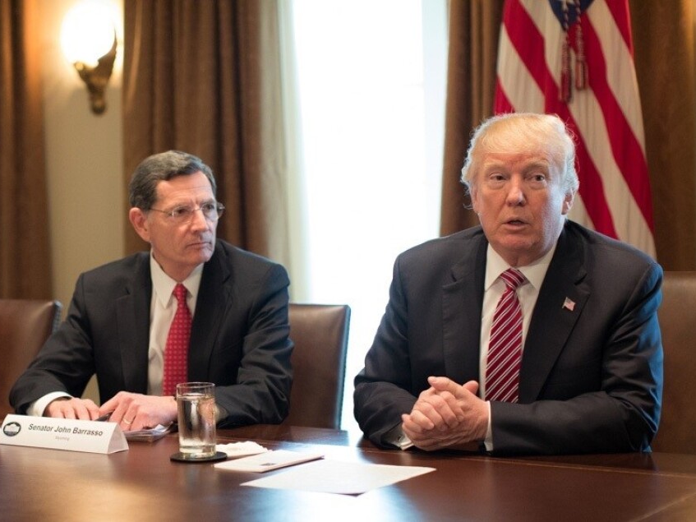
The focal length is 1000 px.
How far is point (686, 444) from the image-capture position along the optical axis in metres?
2.60

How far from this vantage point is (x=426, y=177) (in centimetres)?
442

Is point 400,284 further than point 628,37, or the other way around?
point 628,37

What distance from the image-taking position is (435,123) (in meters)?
4.41

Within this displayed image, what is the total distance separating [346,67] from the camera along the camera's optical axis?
4.66 meters

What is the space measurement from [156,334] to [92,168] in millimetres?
2415

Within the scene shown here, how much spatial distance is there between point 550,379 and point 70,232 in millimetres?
3602

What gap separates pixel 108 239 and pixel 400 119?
69.3 inches

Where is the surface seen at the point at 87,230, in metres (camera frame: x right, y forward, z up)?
(-1.39, 5.36, 0.16)

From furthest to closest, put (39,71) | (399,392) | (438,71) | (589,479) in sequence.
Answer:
1. (39,71)
2. (438,71)
3. (399,392)
4. (589,479)

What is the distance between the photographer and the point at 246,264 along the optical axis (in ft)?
10.6

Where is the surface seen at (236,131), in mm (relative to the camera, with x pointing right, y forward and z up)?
(-513, 4615, 596)

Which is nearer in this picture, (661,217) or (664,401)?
(664,401)

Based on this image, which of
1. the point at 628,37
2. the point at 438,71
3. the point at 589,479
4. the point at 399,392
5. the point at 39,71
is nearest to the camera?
the point at 589,479

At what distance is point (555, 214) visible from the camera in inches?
101

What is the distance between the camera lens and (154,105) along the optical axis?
479 centimetres

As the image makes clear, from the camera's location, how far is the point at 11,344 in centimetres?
356

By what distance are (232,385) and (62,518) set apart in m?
1.44

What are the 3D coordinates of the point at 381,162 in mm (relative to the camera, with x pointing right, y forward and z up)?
(154, 4593, 451)

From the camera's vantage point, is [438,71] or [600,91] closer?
[600,91]

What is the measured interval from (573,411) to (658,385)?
28 cm

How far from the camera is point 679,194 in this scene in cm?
368

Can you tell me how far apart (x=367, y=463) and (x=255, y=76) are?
287 centimetres
